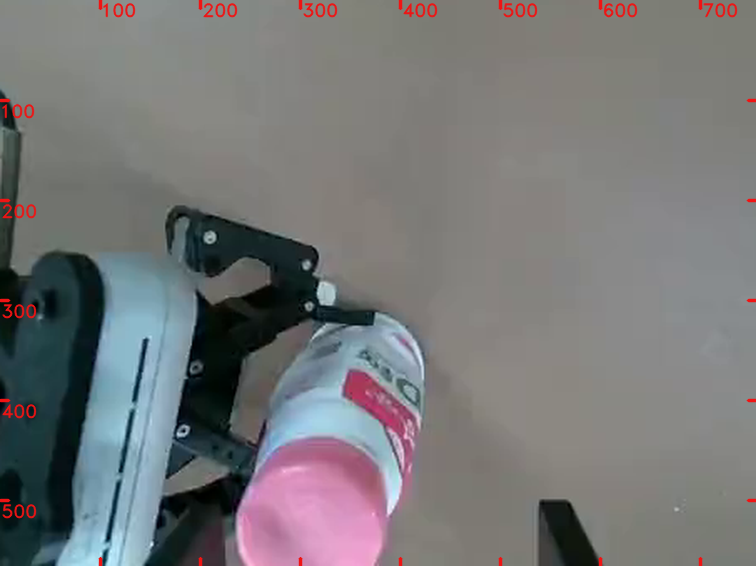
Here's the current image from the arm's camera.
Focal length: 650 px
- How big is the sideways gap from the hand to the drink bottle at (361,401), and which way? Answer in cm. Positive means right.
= -1
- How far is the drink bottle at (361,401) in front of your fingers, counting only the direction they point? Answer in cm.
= 5
